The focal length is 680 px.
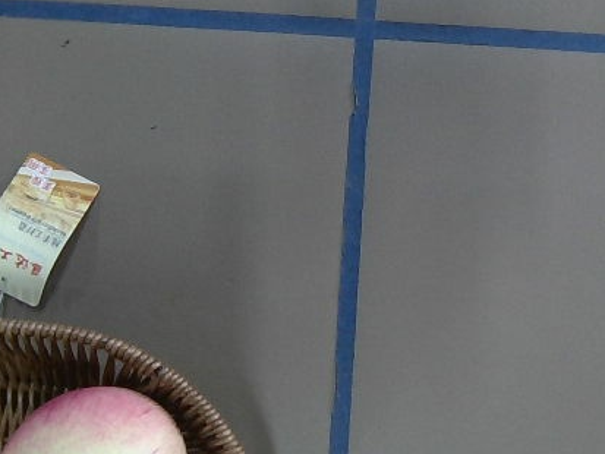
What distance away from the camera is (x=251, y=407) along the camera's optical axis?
0.356 m

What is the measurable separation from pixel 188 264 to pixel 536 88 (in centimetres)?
20.9

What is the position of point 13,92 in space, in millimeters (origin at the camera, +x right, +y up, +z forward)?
(-154, 71, 375)

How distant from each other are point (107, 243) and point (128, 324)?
1.74 inches

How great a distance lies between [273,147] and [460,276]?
0.398ft

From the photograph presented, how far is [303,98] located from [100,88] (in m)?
0.109

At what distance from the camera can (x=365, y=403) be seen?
353mm

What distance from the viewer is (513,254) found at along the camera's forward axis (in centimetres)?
35.6

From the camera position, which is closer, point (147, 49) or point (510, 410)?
point (510, 410)

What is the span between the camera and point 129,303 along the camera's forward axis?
362 millimetres

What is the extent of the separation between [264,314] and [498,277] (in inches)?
4.97

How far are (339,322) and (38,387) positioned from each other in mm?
157

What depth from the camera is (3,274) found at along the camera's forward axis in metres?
0.358

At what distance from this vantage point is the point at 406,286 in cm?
35.7

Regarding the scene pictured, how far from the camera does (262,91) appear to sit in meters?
0.369

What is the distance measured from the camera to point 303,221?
362 mm

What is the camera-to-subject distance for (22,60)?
376mm

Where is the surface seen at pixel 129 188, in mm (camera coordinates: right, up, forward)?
(-92, 20, 368)

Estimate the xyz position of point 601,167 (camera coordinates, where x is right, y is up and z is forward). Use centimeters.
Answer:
(16.0, 3.2, 35.7)
